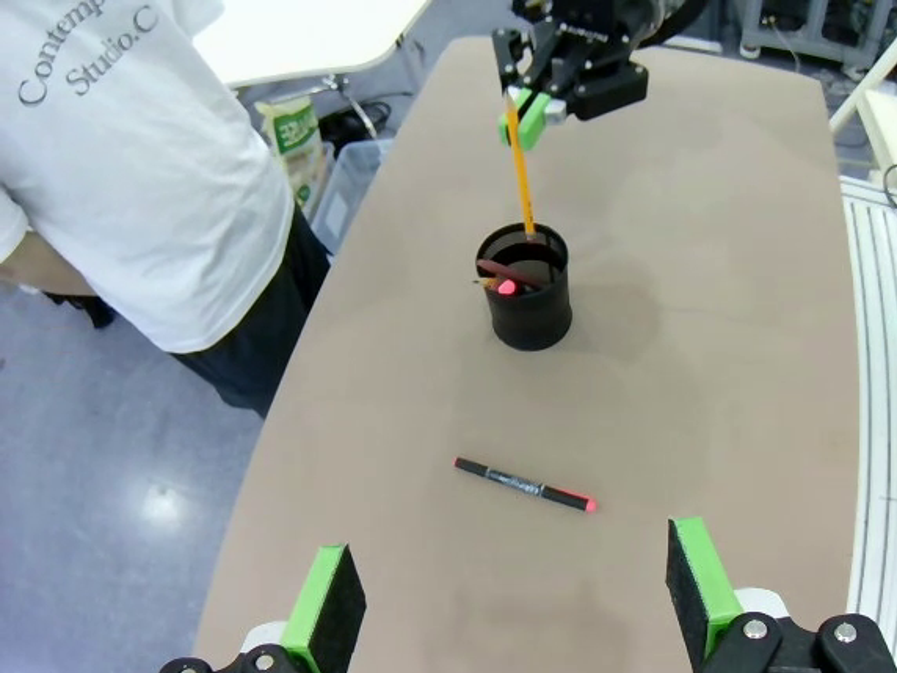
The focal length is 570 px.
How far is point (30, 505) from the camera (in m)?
1.689
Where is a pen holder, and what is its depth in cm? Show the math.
Pixel: (530, 320)
Edge pixels: (515, 224), (544, 347)
Apparent span = sqrt((544 - 515)^2 + (347 - 224)^2) = 126 px
Real span ≈ 12.4 cm
Depth = focal length * real span / apparent span = 570 * 12.4 / 126 = 56.1 cm
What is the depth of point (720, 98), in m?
0.696
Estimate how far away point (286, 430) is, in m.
0.570
